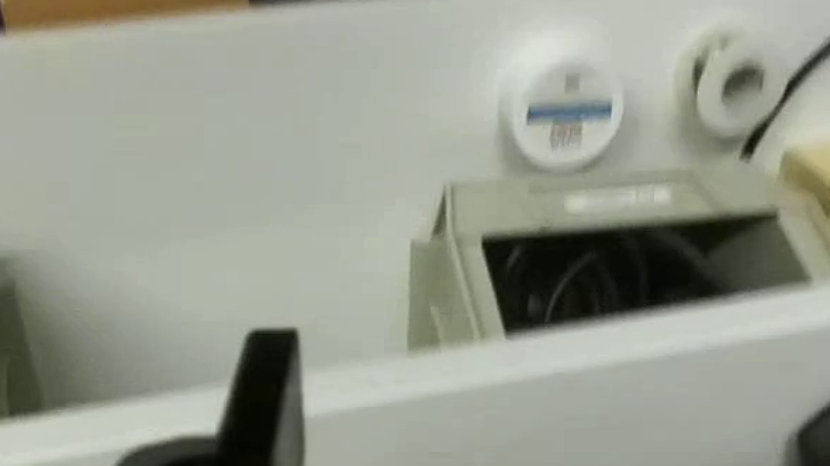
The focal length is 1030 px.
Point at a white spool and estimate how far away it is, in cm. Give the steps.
Pixel: (732, 79)
Edges: (696, 118), (760, 48)
Size in pixels = √((760 − 696)² + (118 − 48)²) = 95 px
Real size ≈ 5.4 cm
Depth = focal length × real size ÷ size in pixels = 1030 × 5.4 ÷ 95 = 58.5 cm
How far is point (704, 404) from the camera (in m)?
0.344
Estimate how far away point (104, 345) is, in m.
0.628
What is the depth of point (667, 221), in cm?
59.4
